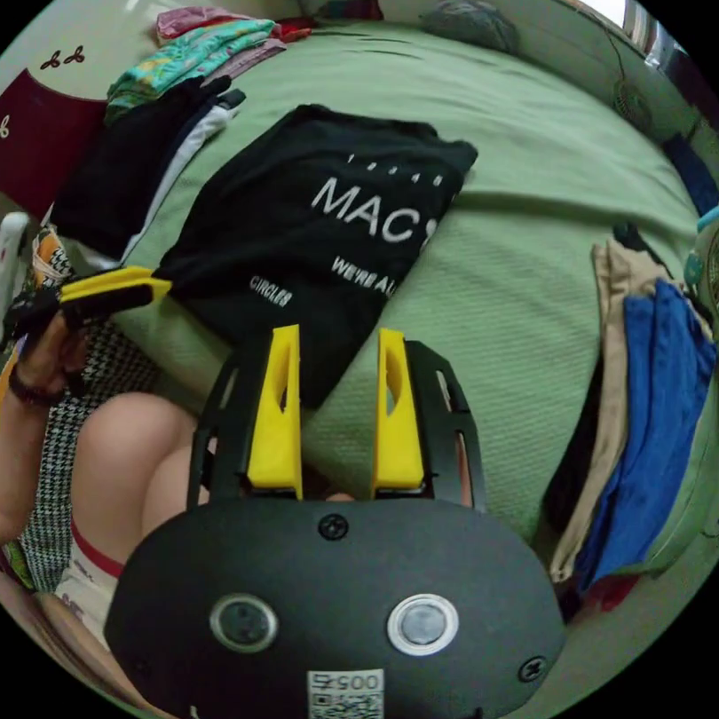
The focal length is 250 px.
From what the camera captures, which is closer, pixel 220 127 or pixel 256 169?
pixel 256 169

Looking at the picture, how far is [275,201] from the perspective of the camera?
237mm

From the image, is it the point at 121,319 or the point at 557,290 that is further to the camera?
the point at 121,319

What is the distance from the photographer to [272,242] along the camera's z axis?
0.236 metres

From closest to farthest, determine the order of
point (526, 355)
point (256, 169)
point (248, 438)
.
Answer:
1. point (248, 438)
2. point (526, 355)
3. point (256, 169)

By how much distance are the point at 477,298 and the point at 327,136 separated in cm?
27.2

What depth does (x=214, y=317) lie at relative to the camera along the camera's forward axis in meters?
0.233

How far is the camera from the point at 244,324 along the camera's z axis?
22.6cm

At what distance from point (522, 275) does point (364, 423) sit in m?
0.214

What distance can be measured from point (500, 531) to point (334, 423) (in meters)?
0.173

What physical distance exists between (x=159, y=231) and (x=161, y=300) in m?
0.133

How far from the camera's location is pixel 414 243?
8.81 inches

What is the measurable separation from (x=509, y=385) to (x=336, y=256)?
0.203 m

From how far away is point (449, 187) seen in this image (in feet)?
0.697

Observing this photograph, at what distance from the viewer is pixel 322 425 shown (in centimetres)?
21.1

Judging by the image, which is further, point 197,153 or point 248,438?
point 197,153

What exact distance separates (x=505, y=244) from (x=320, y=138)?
0.845 ft

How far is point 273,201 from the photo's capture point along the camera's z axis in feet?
0.779

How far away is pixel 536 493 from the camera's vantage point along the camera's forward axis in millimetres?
181

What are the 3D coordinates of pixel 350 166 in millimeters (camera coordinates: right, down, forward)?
(-8, -215, 226)

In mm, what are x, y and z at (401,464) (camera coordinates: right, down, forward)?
(12, 30, 67)

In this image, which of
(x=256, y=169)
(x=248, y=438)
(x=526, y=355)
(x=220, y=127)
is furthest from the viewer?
(x=220, y=127)

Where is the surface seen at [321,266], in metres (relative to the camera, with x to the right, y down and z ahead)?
(-0.036, -0.090, 0.229)
